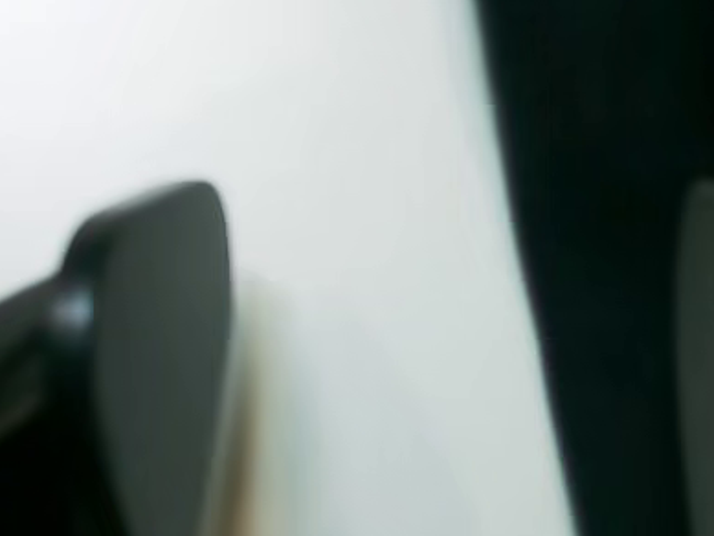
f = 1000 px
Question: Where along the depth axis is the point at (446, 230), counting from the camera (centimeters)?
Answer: 13.4 cm

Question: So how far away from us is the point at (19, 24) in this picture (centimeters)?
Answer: 13.8 cm

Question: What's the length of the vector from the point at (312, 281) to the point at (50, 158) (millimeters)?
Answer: 38 mm

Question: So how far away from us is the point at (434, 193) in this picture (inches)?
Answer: 5.3 in

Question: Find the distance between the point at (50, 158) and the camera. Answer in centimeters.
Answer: 13.6 cm

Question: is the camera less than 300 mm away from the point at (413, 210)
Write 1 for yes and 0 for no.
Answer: 1

